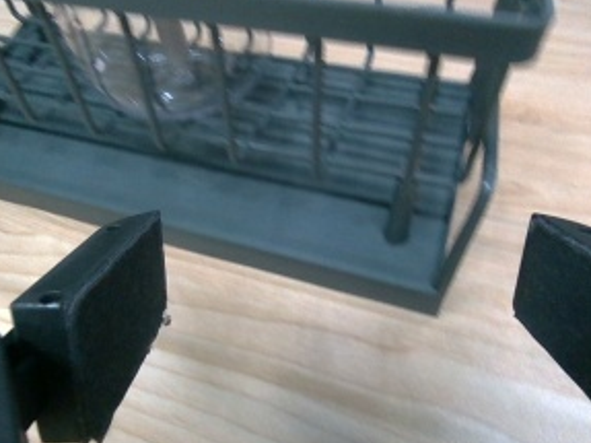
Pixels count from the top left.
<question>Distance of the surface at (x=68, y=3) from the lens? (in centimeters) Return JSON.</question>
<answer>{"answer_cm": 11.5}</answer>
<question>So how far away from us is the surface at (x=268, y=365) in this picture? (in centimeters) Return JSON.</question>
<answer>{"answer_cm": 14.8}</answer>
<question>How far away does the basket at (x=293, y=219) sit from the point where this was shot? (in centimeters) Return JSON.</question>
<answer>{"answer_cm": 16.7}</answer>
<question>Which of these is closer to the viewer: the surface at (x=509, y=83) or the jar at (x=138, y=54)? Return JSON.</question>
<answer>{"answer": "jar at (x=138, y=54)"}</answer>
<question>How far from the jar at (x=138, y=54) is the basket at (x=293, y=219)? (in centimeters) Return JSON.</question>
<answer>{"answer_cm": 7.6}</answer>
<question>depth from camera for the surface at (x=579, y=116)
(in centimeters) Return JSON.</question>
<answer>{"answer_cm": 23.7}</answer>
